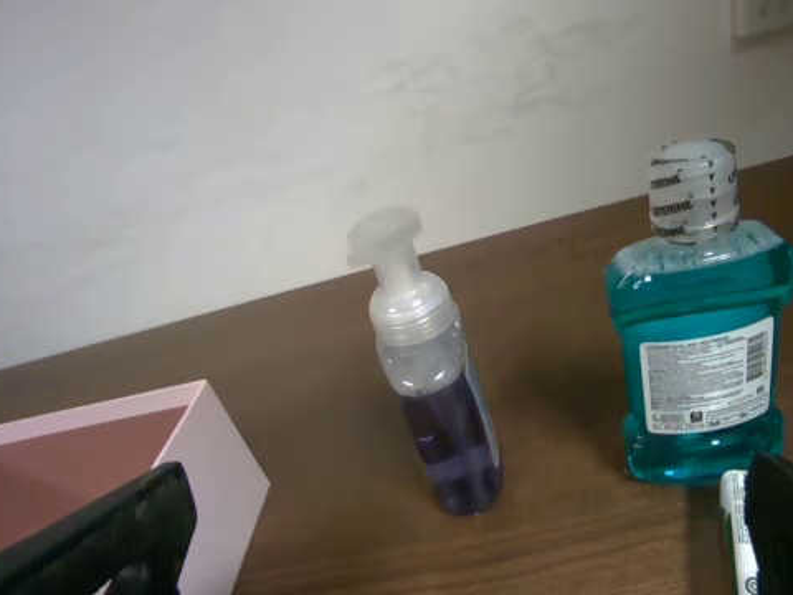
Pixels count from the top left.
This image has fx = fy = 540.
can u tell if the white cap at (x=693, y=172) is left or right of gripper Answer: right
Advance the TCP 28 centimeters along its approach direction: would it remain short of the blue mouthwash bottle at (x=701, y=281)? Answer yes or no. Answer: No.
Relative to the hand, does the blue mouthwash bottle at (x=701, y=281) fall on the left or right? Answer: right
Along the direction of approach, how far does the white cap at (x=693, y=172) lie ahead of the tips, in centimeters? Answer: 12.6
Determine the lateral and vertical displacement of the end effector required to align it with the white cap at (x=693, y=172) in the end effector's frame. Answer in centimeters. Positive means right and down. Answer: [8.9, -3.1]
